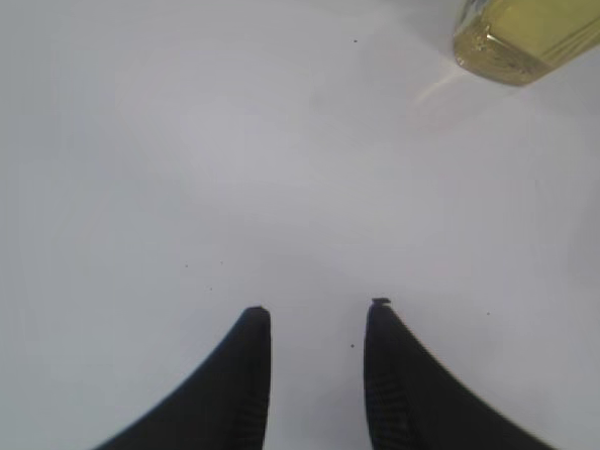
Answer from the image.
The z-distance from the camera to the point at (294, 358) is 31 cm.
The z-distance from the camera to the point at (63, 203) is 31 cm.
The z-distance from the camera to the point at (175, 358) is 31 cm.
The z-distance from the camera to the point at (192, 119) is 31 cm.
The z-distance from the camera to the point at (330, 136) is 31 cm.
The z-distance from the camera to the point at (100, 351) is 31 cm.
